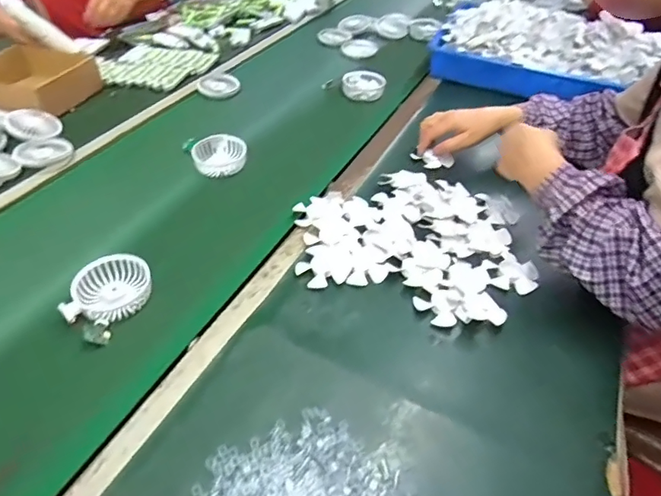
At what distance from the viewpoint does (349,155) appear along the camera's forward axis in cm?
87.9

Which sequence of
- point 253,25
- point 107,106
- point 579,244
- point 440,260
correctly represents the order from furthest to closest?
point 253,25 > point 107,106 > point 440,260 > point 579,244

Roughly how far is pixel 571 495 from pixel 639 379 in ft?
0.851

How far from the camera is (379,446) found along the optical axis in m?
0.475

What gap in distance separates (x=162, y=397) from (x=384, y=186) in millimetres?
439

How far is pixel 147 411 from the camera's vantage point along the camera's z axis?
491mm

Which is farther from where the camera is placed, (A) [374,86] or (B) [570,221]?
(A) [374,86]

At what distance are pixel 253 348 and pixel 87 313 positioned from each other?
0.672ft

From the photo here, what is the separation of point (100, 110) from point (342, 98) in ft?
1.584

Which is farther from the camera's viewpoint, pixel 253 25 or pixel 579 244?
pixel 253 25

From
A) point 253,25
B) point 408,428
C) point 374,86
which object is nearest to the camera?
point 408,428

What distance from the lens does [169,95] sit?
3.172 ft

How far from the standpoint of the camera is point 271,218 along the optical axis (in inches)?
33.08

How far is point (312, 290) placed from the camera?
60.6 cm

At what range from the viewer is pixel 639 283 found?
510 millimetres

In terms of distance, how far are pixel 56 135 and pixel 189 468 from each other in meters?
0.660

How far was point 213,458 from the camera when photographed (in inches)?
17.82

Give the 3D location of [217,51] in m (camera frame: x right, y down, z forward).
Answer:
(-0.270, -0.469, 1.118)

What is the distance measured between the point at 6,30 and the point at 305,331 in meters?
1.008

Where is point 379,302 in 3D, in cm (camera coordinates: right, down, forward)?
(6.1, 6.7, 60.6)

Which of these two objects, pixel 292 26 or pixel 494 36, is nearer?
pixel 494 36

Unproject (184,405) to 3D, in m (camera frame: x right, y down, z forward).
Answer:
(-0.146, 0.157, 0.485)

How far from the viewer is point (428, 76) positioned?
1.056 m
